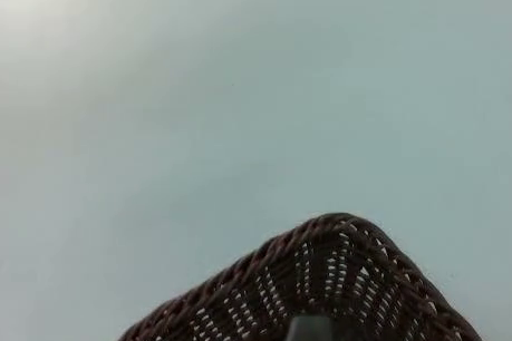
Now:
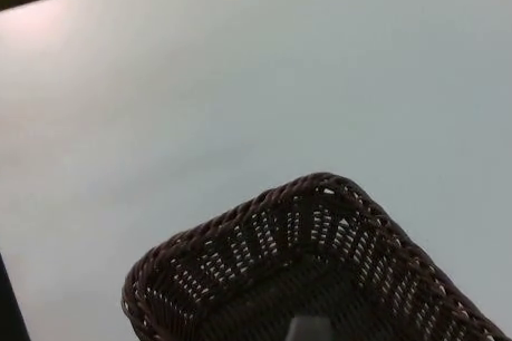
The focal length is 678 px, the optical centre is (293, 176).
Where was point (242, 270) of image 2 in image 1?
[244, 335]
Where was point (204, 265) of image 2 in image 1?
[197, 337]
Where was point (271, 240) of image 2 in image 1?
[277, 297]
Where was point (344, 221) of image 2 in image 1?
[364, 270]
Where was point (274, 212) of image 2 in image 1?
[280, 265]
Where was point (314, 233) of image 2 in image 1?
[328, 283]
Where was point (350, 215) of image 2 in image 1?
[372, 265]
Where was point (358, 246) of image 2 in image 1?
[382, 302]
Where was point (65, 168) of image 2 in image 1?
[34, 200]
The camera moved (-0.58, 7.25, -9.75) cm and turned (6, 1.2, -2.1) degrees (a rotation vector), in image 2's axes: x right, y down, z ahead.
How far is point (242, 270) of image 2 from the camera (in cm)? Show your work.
Same point in image 1: (244, 335)
Lens distortion: small
Without the rotation = (244, 335) rotated by (-6, -1.2, 2.1) degrees = (221, 410)
Disparity in y = 410 - 270 = 140 px
Pixels from centre = 410 - 176 = 234 px
Depth = (focal length * move down - pixels from centre * move ahead) / disparity = (678 * 7.25 - 234 * (-9.75)) / 140 = (4915.5 - (-2281.5)) / 140 = 7197 / 140 = 51.4 cm
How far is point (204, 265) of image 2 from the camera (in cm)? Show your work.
Same point in image 1: (197, 337)
Lens distortion: small
Without the rotation = (197, 337) rotated by (-6, -1.2, 2.1) degrees = (172, 411)
Disparity in y = 411 - 265 = 146 px
Pixels from centre = 411 - 176 = 235 px
Depth = (focal length * move down - pixels from centre * move ahead) / disparity = (678 * 7.25 - 235 * (-9.75)) / 146 = (4915.5 - (-2291.25)) / 146 = 7206.75 / 146 = 49.4 cm
